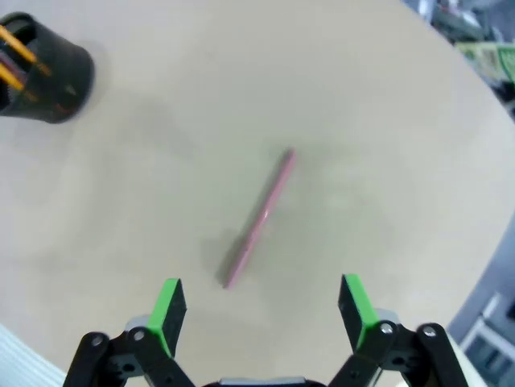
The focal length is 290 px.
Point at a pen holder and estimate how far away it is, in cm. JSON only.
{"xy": [58, 81], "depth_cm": 17.8}
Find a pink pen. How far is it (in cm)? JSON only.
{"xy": [244, 254], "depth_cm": 25.9}
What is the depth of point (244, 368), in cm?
29.0
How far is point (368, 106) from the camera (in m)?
0.254
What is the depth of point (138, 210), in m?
0.253
